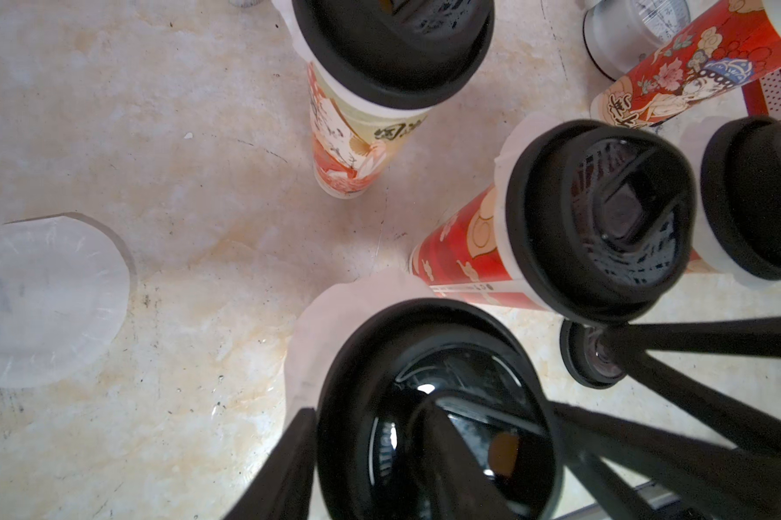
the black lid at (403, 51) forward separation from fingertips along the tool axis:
6.6 centimetres
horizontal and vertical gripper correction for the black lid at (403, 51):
right: 1.3 centimetres; up: 10.3 centimetres
